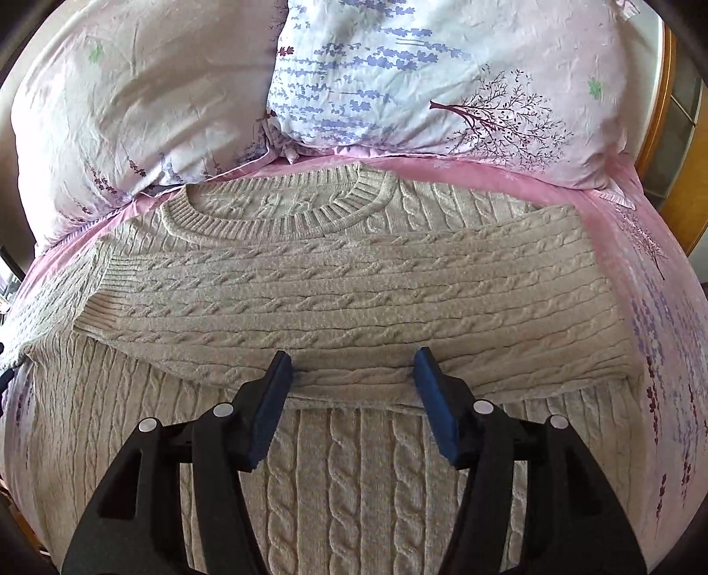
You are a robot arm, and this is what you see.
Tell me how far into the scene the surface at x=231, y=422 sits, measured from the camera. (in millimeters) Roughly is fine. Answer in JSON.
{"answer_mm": 68}
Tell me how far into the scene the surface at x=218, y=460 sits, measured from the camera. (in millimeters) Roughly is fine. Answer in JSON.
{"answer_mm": 52}
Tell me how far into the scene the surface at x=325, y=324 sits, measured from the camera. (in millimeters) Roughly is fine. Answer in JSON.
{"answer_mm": 142}
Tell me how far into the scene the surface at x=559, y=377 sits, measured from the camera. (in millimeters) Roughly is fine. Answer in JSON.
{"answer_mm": 105}
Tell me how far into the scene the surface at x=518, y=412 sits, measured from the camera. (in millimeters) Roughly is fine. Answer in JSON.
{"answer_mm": 104}
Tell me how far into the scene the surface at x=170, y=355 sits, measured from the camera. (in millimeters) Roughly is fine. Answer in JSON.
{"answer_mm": 132}
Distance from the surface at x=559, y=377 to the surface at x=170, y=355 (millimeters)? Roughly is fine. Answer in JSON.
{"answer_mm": 216}
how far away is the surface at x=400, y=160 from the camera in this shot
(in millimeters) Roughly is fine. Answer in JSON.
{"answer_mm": 246}
